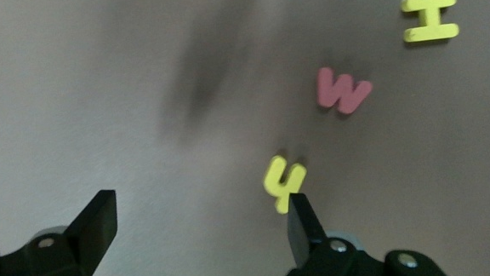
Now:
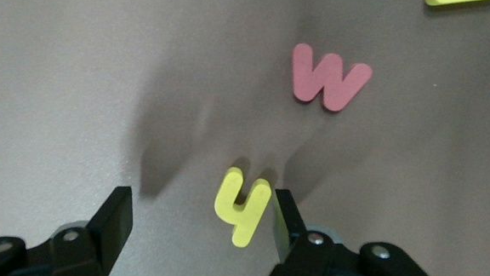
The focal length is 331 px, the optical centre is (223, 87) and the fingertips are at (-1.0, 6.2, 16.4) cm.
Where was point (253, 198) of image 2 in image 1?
[292, 176]
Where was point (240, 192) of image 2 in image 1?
[283, 173]
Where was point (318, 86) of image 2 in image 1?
[336, 97]
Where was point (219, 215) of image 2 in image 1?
[267, 190]
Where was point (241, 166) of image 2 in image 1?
[283, 155]
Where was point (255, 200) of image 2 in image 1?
[294, 178]
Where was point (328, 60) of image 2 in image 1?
[343, 78]
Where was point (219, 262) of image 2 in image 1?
[265, 228]
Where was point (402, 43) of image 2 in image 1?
[391, 66]
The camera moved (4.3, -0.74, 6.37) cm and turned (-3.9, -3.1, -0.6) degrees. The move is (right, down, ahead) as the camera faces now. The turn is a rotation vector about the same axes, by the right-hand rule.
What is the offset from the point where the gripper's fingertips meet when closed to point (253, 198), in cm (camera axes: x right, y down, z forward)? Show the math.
Same point in image 1: (292, 176)
Lens distortion: small
Without the rotation = (292, 176) rotated by (3.9, 3.1, 0.6) degrees = (309, 154)
Disparity in x = 309 − 253 = 56 px
Pixels from centre = 309 − 223 = 86 px
Depth = (focal length × move right − pixels from centre × move ahead) / disparity = (331 × 4.3 − 86 × 6.37) / 56 = (1423.3 − 547.82) / 56 = 875.48 / 56 = 15.6 cm
Right of the camera = (x − centre x) × depth / focal length = (253 − 223) × 15.6 / 331 = 1.4 cm
Down from the camera = (y − centre y) × depth / focal length = (198 − 87) × 15.6 / 331 = 5.2 cm
From the fingertips = (right, down, depth) − fingertips = (1.4, 5.2, 15.6) − (-1.0, 6.2, 16.4) = (2.4, -1.0, -0.8) cm
Would the fingertips close on that exact spot? maybe
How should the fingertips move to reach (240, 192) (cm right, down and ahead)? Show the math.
Same point in image 1: (283, 173)
Lens distortion: small
Without the rotation = (283, 173) rotated by (3.9, 3.1, 0.6) degrees = (300, 151)
Disparity in x = 300 − 240 = 60 px
Pixels from centre = 300 − 223 = 77 px
Depth = (focal length × move right − pixels from centre × move ahead) / disparity = (331 × 4.3 − 77 × 6.37) / 60 = (1423.3 − 490.49) / 60 = 932.81 / 60 = 15.5 cm
Right of the camera = (x − centre x) × depth / focal length = (240 − 223) × 15.5 / 331 = 0.8 cm
Down from the camera = (y − centre y) × depth / focal length = (192 − 87) × 15.5 / 331 = 4.9 cm
From the fingertips = (right, down, depth) − fingertips = (0.8, 4.9, 15.5) − (-1.0, 6.2, 16.4) = (1.8, -1.3, -0.9) cm
Would the fingertips close on that exact spot? maybe
